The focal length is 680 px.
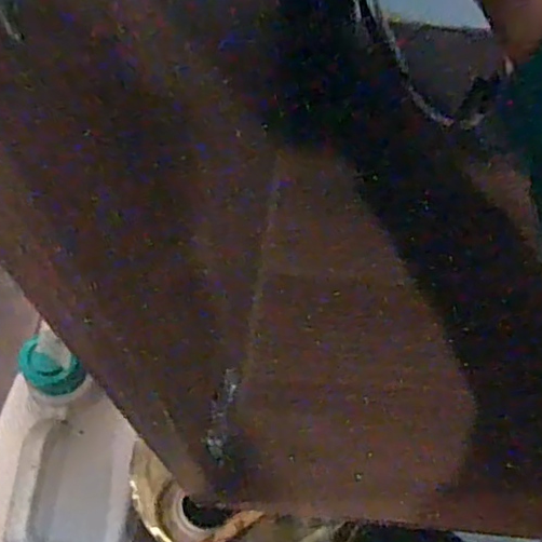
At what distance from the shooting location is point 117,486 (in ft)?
1.568

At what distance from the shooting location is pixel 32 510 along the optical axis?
0.423 meters

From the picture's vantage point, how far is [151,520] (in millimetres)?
436

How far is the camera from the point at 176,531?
42.9 cm
